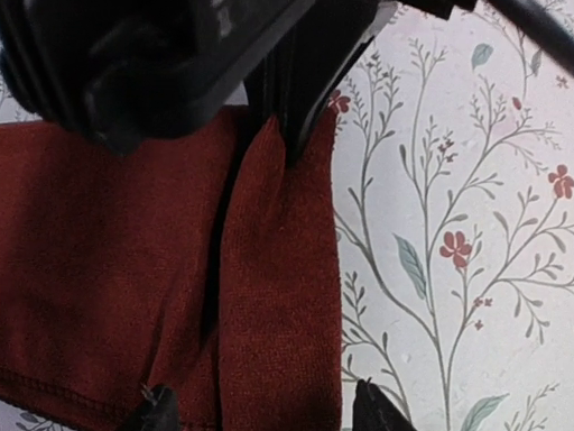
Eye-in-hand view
> Relative to my gripper, is the red towel near [62, 271] on the left or the right?
Going by the photo, left.
> Robot self-check: advance 6 inches in gripper direction; still short of the red towel near [62, 271]? Answer yes or no.
no
